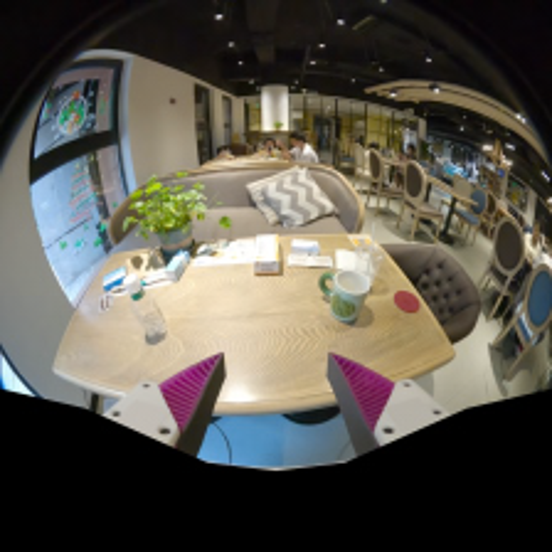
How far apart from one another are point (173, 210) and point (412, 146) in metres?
4.465

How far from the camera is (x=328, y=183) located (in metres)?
1.455

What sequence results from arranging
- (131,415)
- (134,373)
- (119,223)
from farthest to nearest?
(119,223)
(134,373)
(131,415)

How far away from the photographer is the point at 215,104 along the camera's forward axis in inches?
134.26

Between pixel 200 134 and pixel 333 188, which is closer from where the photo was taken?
pixel 333 188

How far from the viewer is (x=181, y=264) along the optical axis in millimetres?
635

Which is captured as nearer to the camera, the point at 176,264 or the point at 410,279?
the point at 176,264

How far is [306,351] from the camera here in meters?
0.436

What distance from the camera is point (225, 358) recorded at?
1.380 feet

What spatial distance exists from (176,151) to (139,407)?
3065 millimetres

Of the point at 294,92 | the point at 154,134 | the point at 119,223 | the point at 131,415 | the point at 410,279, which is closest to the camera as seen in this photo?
the point at 131,415

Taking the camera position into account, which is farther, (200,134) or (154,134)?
(200,134)

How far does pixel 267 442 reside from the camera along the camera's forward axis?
78.8 centimetres

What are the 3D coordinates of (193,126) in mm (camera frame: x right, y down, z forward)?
(-1356, -2425, 2694)

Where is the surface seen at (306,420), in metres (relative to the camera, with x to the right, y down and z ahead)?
(0.141, 0.672, 0.826)

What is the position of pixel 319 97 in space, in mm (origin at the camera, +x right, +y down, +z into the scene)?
(1213, -5051, 4411)

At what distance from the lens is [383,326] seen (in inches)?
18.76

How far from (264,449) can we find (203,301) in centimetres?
79.0

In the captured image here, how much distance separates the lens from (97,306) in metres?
0.520

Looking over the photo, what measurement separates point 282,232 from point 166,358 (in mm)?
1035

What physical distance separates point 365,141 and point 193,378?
692.5 cm

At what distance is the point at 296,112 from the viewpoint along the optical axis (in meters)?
4.795

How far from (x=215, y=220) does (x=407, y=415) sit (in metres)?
1.509
